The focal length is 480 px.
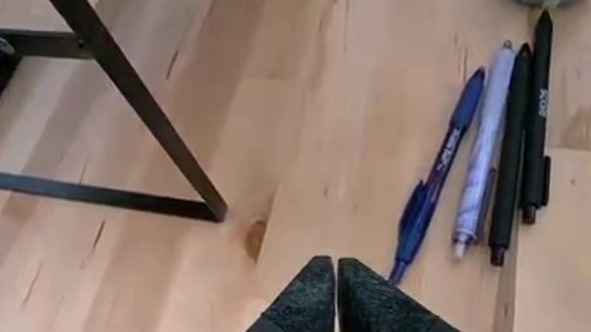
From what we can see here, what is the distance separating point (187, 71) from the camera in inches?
13.18

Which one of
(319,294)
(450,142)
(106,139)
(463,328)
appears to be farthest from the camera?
(106,139)

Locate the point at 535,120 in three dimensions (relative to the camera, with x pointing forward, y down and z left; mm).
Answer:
(264, -25, -133)

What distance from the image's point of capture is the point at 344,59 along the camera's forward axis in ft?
1.038

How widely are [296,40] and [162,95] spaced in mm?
99

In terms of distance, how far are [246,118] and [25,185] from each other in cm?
15.1

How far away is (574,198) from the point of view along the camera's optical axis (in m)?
0.246

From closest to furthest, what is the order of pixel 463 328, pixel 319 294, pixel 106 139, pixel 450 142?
1. pixel 319 294
2. pixel 463 328
3. pixel 450 142
4. pixel 106 139

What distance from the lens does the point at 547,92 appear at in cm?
27.4

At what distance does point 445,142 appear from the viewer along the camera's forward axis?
0.891ft

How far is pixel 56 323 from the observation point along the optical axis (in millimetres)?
259

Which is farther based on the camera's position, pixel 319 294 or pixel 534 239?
pixel 534 239

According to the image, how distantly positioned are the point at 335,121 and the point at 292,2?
11.0cm

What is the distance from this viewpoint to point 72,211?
0.294 m

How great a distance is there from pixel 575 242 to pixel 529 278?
0.030 metres

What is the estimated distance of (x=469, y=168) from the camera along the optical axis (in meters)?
0.260

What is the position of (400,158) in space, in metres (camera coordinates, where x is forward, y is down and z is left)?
(0.275, -0.004, -0.060)

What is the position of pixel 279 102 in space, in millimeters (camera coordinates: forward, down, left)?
(308, -40, 10)

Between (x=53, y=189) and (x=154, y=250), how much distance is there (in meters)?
0.087

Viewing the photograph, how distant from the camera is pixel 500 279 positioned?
0.233m

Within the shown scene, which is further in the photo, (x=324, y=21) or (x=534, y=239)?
(x=324, y=21)

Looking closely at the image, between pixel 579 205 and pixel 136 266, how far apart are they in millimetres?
242
